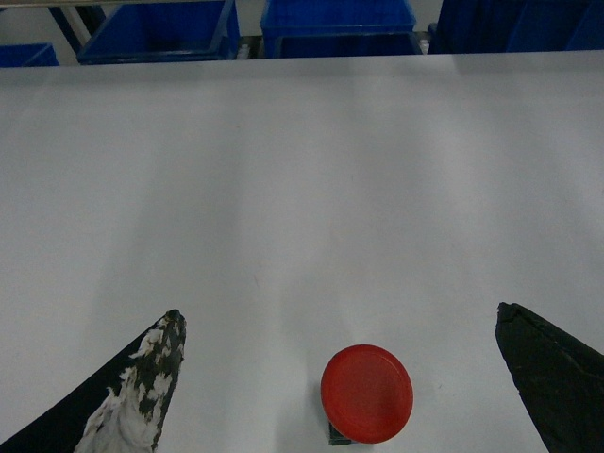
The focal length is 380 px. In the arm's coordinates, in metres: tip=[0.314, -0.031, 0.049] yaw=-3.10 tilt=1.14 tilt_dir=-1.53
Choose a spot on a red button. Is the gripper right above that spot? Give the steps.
Red button: pixel (366, 393)
Where the gripper would land: (337, 385)
Error right in the image: about 0.012 m
Error up in the image: about -0.003 m
Image right, in the arm's axes = (cos(yaw), sin(yaw)) = (cos(-3.10), sin(-3.10)) = (-0.999, -0.042)
Image up, in the arm's axes = (-sin(yaw), cos(yaw)) = (0.042, -0.999)
Move = error right * image right + error up * image up = 0.012 * (-0.999, -0.042) + (-0.003) * (0.042, -0.999) = (-0.012, 0.002) m
New position = tip + move = (0.314, -0.031) + (-0.012, 0.002) = (0.302, -0.029) m
Distance to move = sqrt((-0.012)^2 + 0.002^2) = 0.012 m
Lined up (within 0.02 m)? 0.012 < 0.02, so yes
